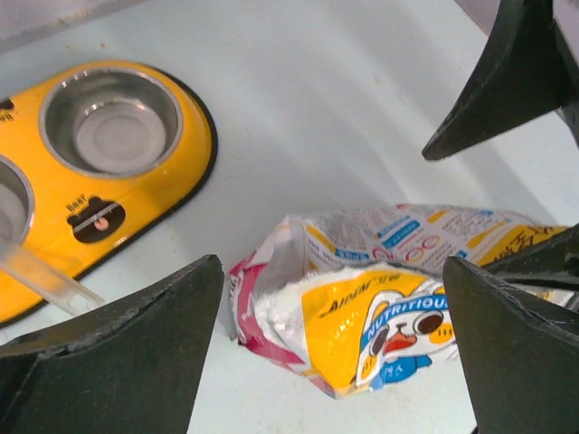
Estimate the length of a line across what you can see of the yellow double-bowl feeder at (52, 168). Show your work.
Actual span ≈ 19.6 cm
Opposite edges: (17, 93), (97, 264)
Span in pixels = √((97 − 17)² + (264 − 93)²) = 189 px
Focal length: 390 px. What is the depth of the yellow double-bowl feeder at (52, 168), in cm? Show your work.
Distance from the camera = focal length × actual span ÷ span in pixels = 390 × 19.6 ÷ 189 = 40.4 cm
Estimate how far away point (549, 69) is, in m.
0.184
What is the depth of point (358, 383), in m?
0.283
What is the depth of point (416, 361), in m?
0.336
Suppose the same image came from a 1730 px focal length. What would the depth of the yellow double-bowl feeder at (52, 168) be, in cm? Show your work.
Distance from the camera = focal length × actual span ÷ span in pixels = 1730 × 19.6 ÷ 189 = 179.4 cm
